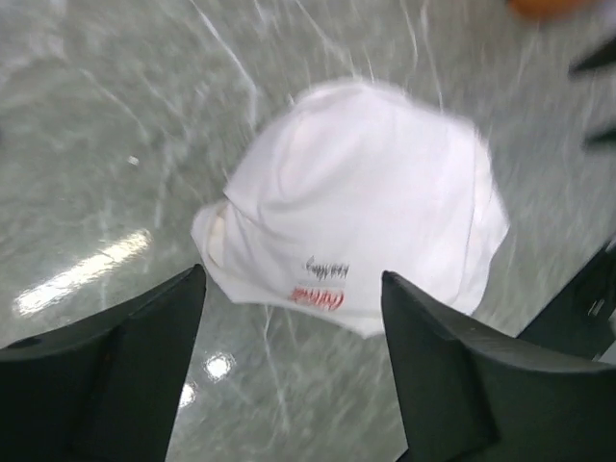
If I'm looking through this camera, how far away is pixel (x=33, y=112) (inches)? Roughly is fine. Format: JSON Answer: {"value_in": 13}
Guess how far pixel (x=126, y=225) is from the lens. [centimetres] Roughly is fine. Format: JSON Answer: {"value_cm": 35}
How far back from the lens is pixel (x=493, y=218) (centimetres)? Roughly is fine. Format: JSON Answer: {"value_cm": 49}
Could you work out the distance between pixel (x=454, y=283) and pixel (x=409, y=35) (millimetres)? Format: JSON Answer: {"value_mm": 322}
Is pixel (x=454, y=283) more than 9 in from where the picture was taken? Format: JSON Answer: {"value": true}
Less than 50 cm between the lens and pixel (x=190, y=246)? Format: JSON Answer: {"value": true}
